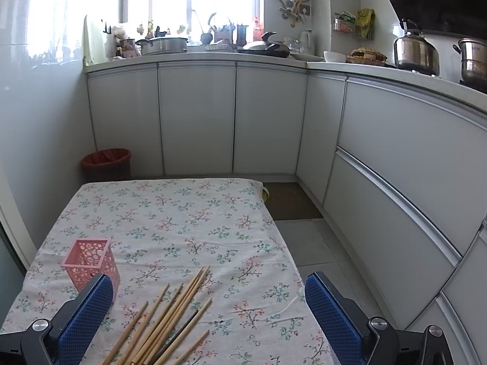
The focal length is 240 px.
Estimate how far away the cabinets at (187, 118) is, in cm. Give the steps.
Actual span ≈ 39.5 cm
Edges: (159, 119), (234, 118)
Apparent span = √((234 − 159)² + (119 − 118)²) = 75 px
Depth = focal length × actual span / apparent span = 240 × 39.5 / 75 = 126.4 cm
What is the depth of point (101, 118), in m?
1.131
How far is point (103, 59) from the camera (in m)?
1.104
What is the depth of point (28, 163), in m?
0.628
